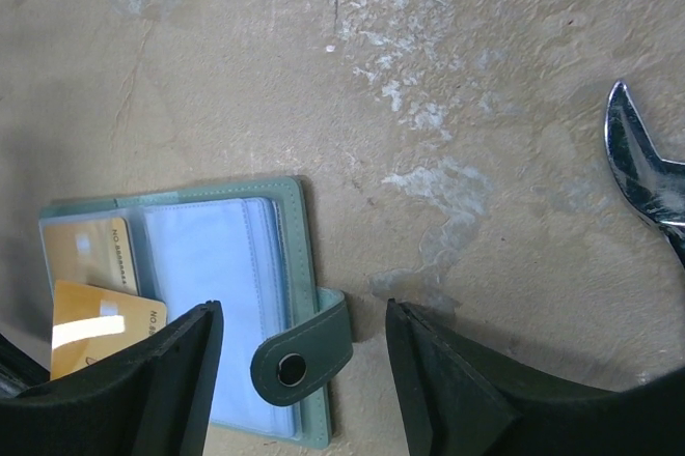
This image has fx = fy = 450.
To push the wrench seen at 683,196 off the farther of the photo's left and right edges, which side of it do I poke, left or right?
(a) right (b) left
(a)
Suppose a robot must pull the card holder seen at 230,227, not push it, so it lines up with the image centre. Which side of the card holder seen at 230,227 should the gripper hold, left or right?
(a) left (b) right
(b)
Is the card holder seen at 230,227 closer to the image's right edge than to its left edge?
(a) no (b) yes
(a)
